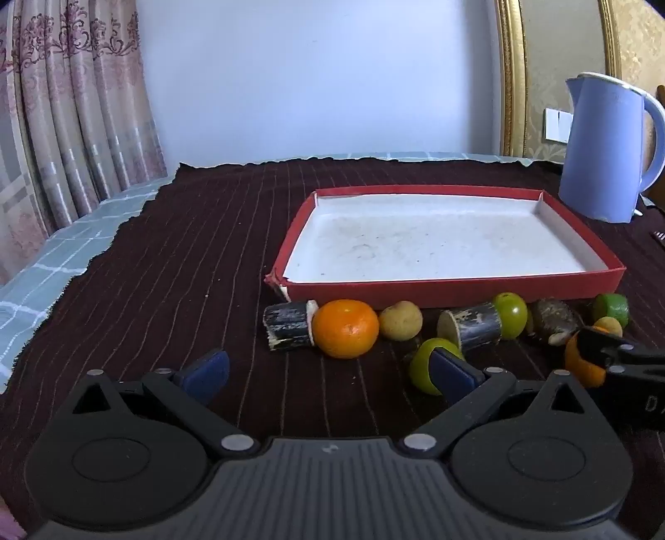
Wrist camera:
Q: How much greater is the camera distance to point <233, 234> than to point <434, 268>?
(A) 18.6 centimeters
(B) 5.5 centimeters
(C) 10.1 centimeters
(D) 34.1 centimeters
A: (C)
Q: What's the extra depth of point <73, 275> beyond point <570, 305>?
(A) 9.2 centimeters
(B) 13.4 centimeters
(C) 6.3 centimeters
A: (B)
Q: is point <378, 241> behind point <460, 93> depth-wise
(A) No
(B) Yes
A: (A)
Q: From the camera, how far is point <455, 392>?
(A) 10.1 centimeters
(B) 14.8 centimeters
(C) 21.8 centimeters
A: (A)
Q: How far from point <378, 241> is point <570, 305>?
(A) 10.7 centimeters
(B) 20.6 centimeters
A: (B)
